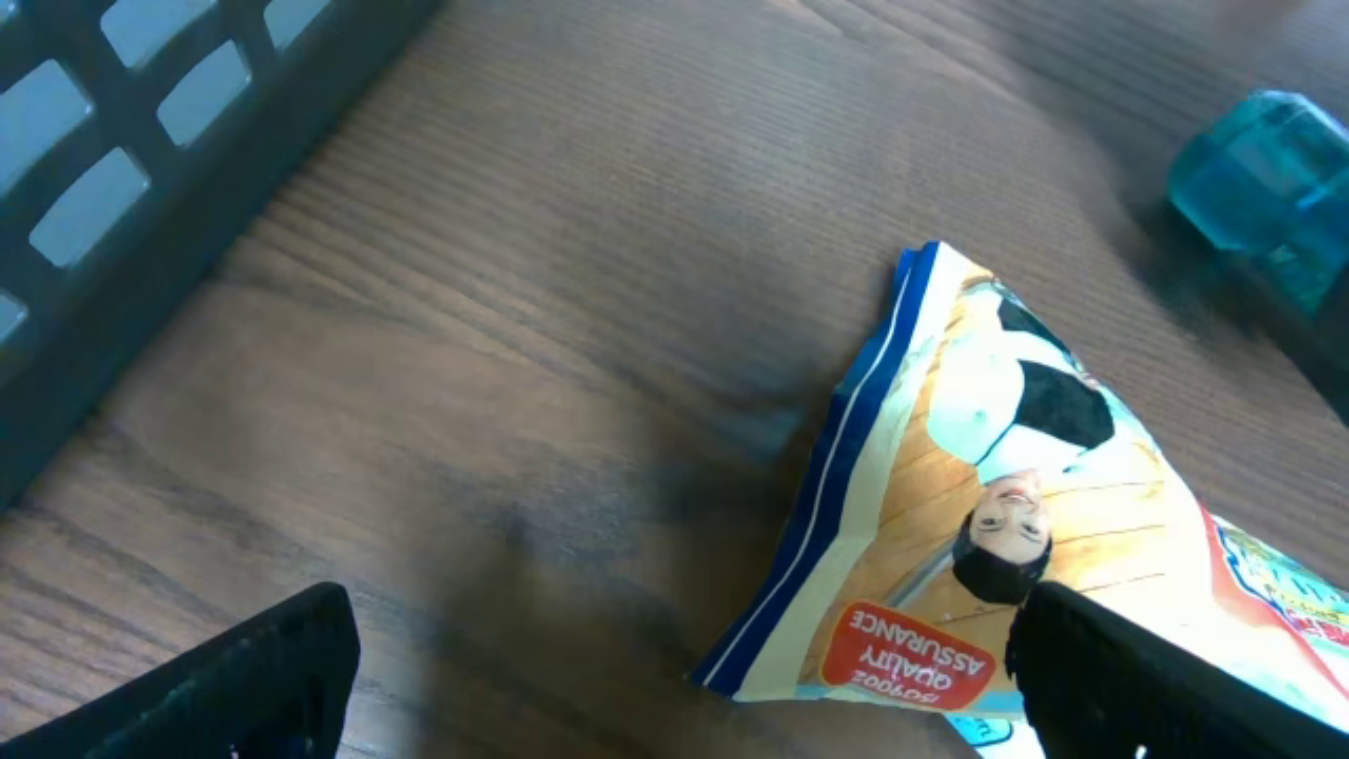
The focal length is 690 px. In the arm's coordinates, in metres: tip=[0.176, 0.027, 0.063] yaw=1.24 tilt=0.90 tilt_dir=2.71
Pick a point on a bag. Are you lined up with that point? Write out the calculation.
Bag: at (1012, 507)
Spot straight below the gripper: (633, 654)
Error right in the image: about 0.069 m
Error up in the image: about 0.025 m
Image right, in the arm's axes = (cos(yaw), sin(yaw)) = (cos(1.24), sin(1.24)) = (0.325, 0.946)
Image up, in the arm's axes = (-sin(yaw), cos(yaw)) = (-0.946, 0.325)
Move = error right * image right + error up * image up = 0.069 * (0.325, 0.946) + 0.025 * (-0.946, 0.325) = (-0.001, 0.073) m
Goal = tip + move = (0.176, 0.027) + (-0.001, 0.073) = (0.175, 0.100) m
Length of the move = sqrt((-0.001)^2 + 0.073^2) = 0.073 m
Lined up (within 0.02 m)? 0.073 >= 0.02, so no
